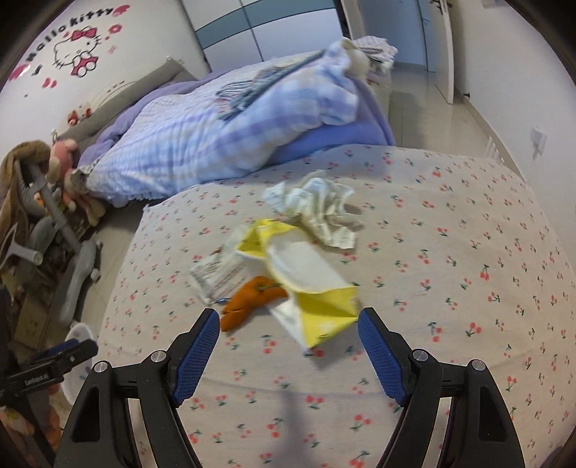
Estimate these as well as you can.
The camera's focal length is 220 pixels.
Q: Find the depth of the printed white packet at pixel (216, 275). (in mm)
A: approx. 228 mm
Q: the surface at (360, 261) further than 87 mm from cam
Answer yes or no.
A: yes
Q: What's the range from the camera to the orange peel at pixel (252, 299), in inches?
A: approx. 7.8 in
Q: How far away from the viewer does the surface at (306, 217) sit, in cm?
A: approx. 21.6 cm
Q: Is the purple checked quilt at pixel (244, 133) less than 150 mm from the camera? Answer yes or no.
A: no
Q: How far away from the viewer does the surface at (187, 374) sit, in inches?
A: approx. 2.7 in
